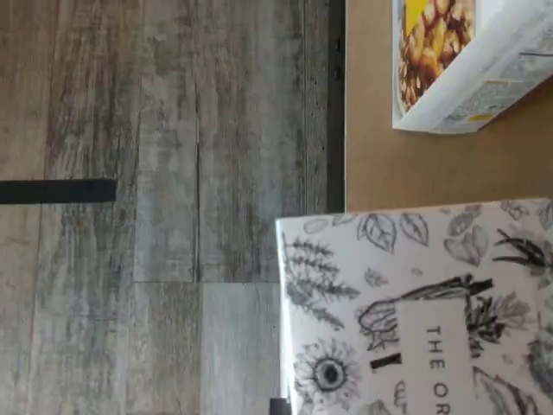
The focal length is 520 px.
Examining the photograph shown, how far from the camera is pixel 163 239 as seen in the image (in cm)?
40.8

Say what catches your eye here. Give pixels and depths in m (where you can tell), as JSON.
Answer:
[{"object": "white box", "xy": [415, 312]}, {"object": "tan bottom shelf", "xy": [380, 165], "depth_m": 0.351}]

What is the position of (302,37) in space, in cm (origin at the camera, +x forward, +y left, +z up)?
(44.3, -1.6, 15.2)

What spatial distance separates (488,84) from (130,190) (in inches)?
10.68

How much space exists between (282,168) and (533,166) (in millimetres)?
184

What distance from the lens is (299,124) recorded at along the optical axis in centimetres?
43.1

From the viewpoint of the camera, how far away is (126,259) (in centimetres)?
40.3

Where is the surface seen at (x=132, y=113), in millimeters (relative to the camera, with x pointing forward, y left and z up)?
(422, 122, 83)

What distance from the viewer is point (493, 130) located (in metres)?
0.358

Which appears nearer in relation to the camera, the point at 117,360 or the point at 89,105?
the point at 117,360

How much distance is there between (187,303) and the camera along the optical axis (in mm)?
401

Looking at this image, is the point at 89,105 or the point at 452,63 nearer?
the point at 452,63

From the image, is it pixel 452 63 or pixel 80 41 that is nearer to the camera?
pixel 452 63

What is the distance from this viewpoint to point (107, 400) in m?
0.387

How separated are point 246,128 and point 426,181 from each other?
0.156 m

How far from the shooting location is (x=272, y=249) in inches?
16.28

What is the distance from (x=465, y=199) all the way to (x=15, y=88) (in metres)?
0.355

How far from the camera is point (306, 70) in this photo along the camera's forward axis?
438mm
